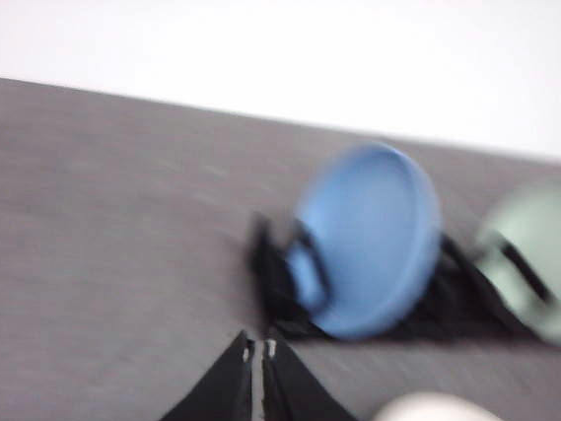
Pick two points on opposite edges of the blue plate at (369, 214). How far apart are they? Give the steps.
Physical span ~ 19.1 cm
Edge pixels: (321, 328), (407, 157)
Span in pixels = sqrt((407 - 321)**2 + (328 - 157)**2) = 191 px
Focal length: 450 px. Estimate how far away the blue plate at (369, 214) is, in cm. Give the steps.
Depth = focal length * physical span / span in pixels = 450 * 19.1 / 191 = 45.0 cm
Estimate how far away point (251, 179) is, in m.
0.70
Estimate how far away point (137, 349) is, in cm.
44.0
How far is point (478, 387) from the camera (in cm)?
49.0
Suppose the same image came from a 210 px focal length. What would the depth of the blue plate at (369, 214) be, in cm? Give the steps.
Depth = focal length * physical span / span in pixels = 210 * 19.1 / 191 = 21.0 cm
